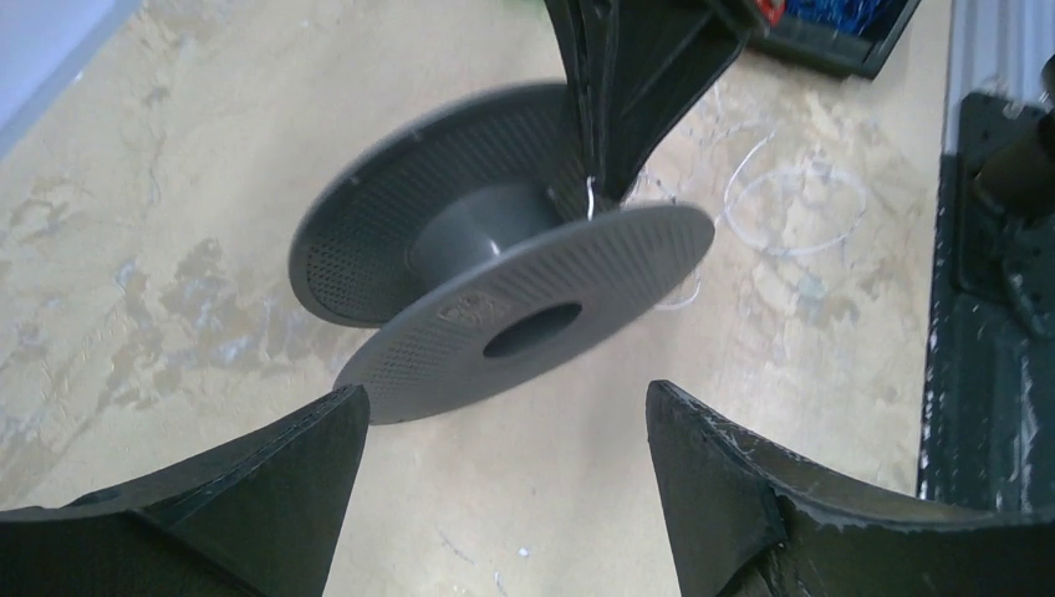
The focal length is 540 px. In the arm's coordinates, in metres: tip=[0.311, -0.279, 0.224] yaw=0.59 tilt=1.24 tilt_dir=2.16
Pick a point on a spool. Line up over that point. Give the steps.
Spool: at (441, 254)
Spot straight below the gripper: (519, 475)
Error right in the picture ≈ -0.037 m
Error up in the picture ≈ 0.089 m
Picture right, in the arm's axes = (cos(yaw), sin(yaw)) = (cos(0.59), sin(0.59)) = (0.831, 0.556)
Picture up, in the arm's axes = (-sin(yaw), cos(yaw)) = (-0.556, 0.831)
Move = error right * picture right + error up * picture up = -0.037 * (0.831, 0.556) + 0.089 * (-0.556, 0.831) = (-0.080, 0.053) m
Target = tip + move = (0.311, -0.279) + (-0.080, 0.053) = (0.231, -0.226) m
Length of the move = sqrt((-0.080)^2 + 0.053^2) = 0.096 m
Lined up to begin with (within 0.02 m)? 0.096 >= 0.02, so no
